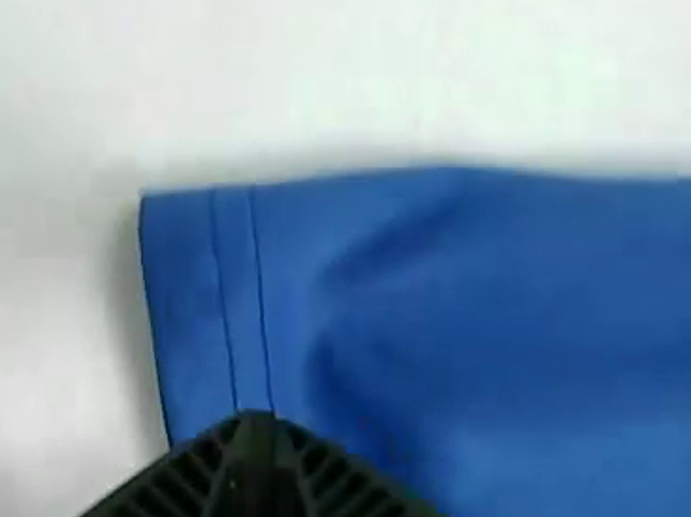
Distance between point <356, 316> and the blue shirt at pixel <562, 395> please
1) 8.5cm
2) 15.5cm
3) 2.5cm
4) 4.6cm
4

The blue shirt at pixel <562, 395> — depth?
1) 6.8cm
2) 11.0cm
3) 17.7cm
3

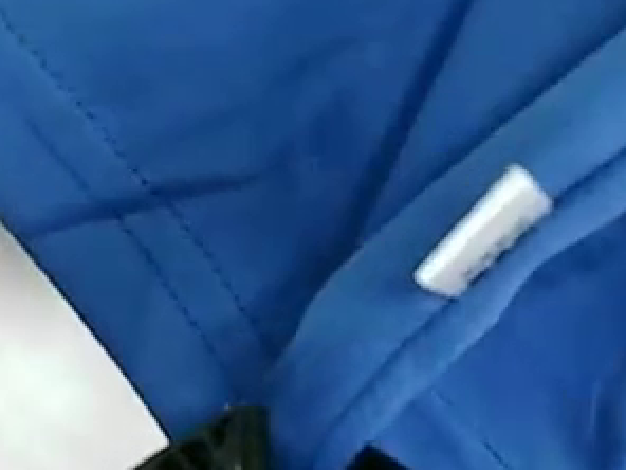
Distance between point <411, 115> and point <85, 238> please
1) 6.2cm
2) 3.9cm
1

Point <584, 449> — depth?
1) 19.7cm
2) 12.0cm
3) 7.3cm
1

